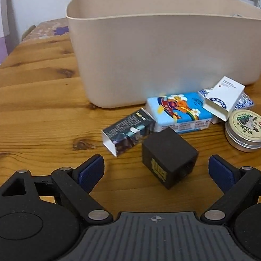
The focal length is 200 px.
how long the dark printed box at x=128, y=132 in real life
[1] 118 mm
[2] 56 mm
[2] 56 mm

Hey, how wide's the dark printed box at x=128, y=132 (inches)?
1.1 in.

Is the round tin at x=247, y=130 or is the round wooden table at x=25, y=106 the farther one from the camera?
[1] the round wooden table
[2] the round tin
[1] the round wooden table

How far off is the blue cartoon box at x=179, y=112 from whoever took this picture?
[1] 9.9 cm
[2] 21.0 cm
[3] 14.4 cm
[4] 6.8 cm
[2] 21.0 cm

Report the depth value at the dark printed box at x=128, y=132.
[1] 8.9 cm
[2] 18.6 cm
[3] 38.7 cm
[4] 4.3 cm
[2] 18.6 cm

